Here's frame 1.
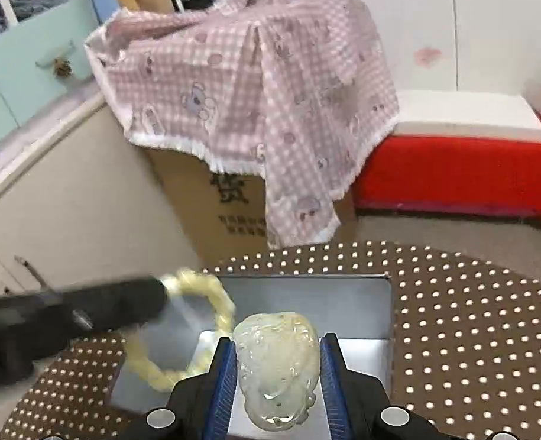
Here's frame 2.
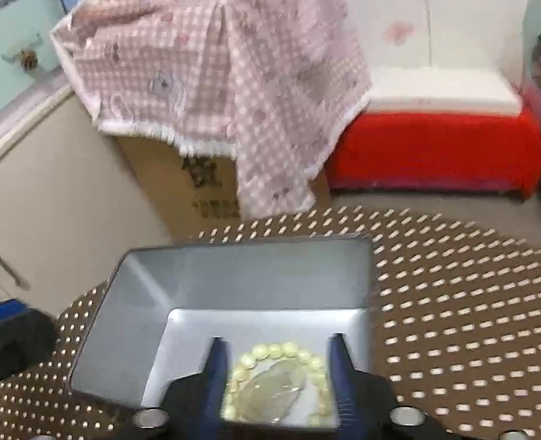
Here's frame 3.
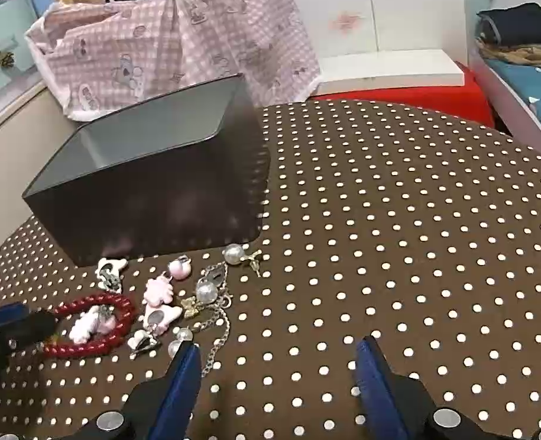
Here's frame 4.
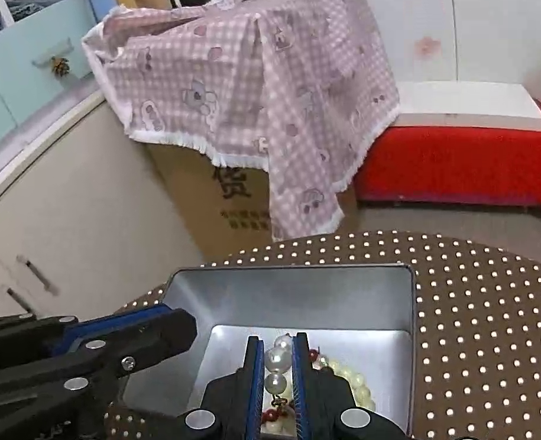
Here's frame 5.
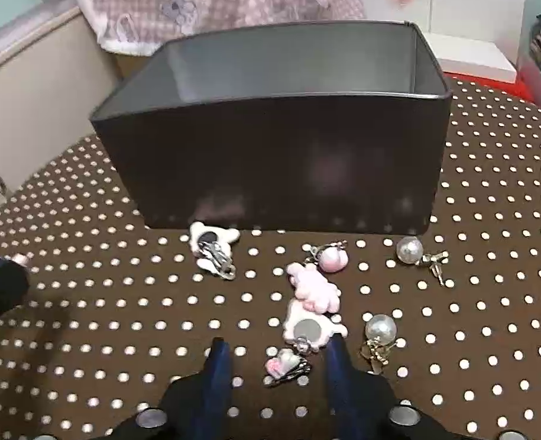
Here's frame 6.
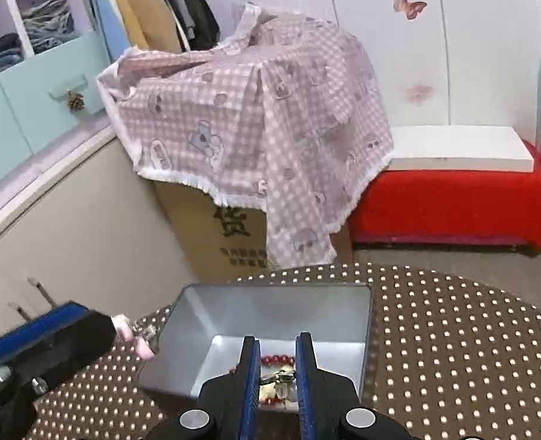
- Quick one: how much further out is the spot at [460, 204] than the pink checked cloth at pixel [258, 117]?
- Relative to the camera, the spot at [460, 204] is deeper than the pink checked cloth at pixel [258, 117] by 38.1 cm.
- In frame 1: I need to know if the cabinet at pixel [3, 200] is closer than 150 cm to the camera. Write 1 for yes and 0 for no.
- 1
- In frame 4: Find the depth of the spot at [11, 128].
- The camera is separated from the spot at [11, 128] by 68.2 cm.
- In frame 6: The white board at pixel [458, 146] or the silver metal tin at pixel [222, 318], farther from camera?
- From the camera's viewpoint, the farther of the white board at pixel [458, 146] and the silver metal tin at pixel [222, 318] is the white board.
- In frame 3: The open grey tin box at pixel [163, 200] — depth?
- The open grey tin box at pixel [163, 200] appears at a camera distance of 19.2 cm.
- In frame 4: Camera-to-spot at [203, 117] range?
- The depth of the spot at [203, 117] is 77.0 cm.
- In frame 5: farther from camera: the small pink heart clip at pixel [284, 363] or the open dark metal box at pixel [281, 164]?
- When the small pink heart clip at pixel [284, 363] and the open dark metal box at pixel [281, 164] are compared by camera distance, the farther is the open dark metal box.
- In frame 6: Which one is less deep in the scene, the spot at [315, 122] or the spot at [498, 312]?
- The spot at [315, 122] and the spot at [498, 312] differ in depth, and the closer of them is the spot at [498, 312].
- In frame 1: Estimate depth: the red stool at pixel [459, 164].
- The red stool at pixel [459, 164] sits 105.8 cm from the camera.
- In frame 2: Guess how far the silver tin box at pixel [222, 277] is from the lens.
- The z-distance from the camera to the silver tin box at pixel [222, 277] is 21.4 cm.
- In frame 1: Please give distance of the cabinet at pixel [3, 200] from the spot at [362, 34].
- The distance from the cabinet at pixel [3, 200] to the spot at [362, 34] is 105.8 cm.
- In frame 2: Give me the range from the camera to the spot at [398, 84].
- The spot at [398, 84] lies at roughly 114.9 cm from the camera.
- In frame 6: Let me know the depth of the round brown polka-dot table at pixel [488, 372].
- The distance between the camera and the round brown polka-dot table at pixel [488, 372] comes out to 21.2 cm.
